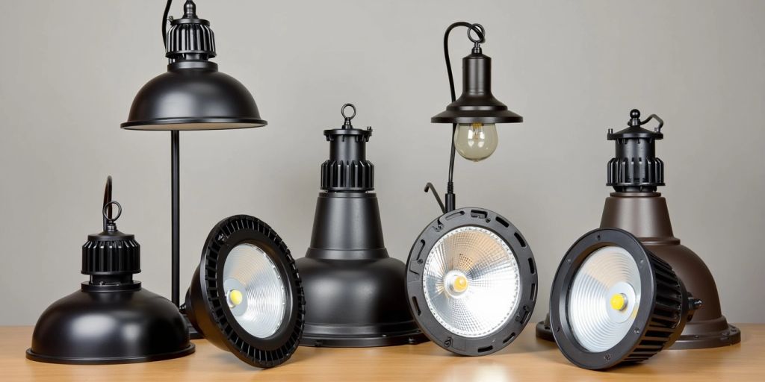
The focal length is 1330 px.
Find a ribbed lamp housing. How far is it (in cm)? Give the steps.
Position in the image: (662, 312)
Edge pixels: (649, 357), (671, 266)
Apparent size = √((671 − 649)² + (357 − 266)²) = 94 px
Actual size ≈ 11.7 cm
Depth = focal length × actual size ÷ apparent size = 1330 × 11.7 ÷ 94 = 165.5 cm
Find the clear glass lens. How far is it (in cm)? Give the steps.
Position in the image: (471, 282)
Edge pixels: (465, 227), (478, 336)
Apparent size = √((478 − 465)² + (336 − 227)²) = 110 px
Actual size ≈ 15.0 cm
Depth = focal length × actual size ÷ apparent size = 1330 × 15.0 ÷ 110 = 181.4 cm
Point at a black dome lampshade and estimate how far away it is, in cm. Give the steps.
Position in the image: (352, 255)
Edge pixels: (343, 106), (361, 345)
Apparent size = √((361 − 343)² + (345 − 106)²) = 240 px
Actual size ≈ 34.0 cm
Depth = focal length × actual size ÷ apparent size = 1330 × 34.0 ÷ 240 = 188.4 cm
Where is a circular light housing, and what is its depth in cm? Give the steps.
Position in the image: (247, 292)
Edge pixels: (228, 218), (265, 366)
Apparent size = √((265 − 228)² + (366 − 218)²) = 153 px
Actual size ≈ 19.9 cm
Depth = focal length × actual size ÷ apparent size = 1330 × 19.9 ÷ 153 = 173.0 cm
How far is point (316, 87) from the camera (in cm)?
220.6
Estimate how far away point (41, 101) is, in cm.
218.3
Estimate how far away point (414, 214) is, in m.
2.21
